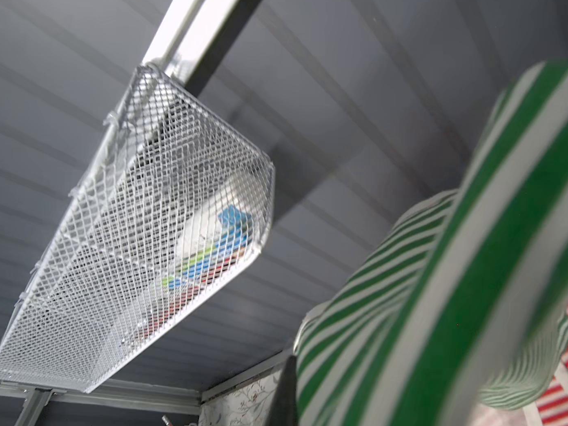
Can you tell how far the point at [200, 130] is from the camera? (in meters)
0.233 m.
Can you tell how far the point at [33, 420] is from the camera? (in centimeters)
64.8 cm.
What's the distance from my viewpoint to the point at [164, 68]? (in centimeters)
21.7 cm.
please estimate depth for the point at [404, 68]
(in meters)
0.234 m.
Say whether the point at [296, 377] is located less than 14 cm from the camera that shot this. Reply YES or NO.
YES.
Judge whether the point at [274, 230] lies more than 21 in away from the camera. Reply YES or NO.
NO.
